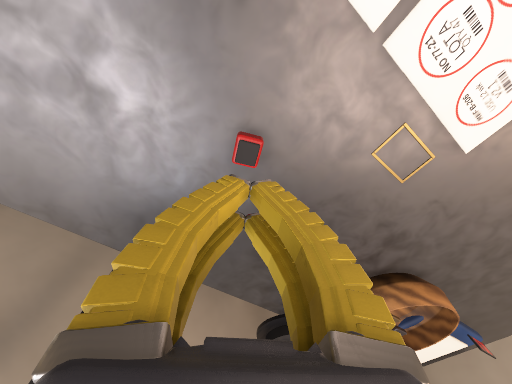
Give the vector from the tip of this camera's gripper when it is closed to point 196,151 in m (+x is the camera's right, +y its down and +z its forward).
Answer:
(-0.097, -0.080, 0.179)

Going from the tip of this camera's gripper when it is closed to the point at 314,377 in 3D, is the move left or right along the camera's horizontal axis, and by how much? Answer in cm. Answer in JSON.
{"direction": "right", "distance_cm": 2.0}

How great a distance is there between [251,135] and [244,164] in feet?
0.155

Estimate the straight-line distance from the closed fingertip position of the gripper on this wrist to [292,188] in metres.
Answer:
0.235

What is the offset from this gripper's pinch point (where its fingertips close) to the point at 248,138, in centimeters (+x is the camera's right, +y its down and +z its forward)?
(-0.5, -9.2, 14.1)

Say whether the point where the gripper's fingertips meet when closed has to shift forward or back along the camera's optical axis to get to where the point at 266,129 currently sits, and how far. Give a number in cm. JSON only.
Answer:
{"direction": "forward", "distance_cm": 16.3}

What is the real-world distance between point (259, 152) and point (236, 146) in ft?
0.123

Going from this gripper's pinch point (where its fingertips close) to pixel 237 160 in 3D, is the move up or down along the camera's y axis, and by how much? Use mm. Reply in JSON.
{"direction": "up", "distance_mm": 60}

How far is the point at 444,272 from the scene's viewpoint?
0.513 m

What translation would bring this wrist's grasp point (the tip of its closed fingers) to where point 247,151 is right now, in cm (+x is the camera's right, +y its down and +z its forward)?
(-0.6, -7.2, 14.4)

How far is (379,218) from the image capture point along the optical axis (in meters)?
0.411

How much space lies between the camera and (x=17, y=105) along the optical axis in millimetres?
283

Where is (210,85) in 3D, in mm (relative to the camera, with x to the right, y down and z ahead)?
(-67, -157, 276)

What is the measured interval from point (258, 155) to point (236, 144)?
3.9 cm

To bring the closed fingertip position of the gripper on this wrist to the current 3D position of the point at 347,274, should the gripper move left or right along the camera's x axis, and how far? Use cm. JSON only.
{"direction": "right", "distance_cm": 4.3}

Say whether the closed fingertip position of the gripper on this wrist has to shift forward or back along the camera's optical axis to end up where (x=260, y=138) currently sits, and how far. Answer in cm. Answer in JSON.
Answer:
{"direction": "forward", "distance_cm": 15.0}

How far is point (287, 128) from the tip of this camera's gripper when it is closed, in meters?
0.208

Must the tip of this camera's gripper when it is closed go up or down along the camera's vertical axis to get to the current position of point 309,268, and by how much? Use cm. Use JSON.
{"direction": "down", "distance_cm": 2.2}

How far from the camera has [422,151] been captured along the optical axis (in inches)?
13.23

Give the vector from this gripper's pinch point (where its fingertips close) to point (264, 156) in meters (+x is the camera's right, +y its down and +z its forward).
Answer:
(0.022, -0.073, 0.187)
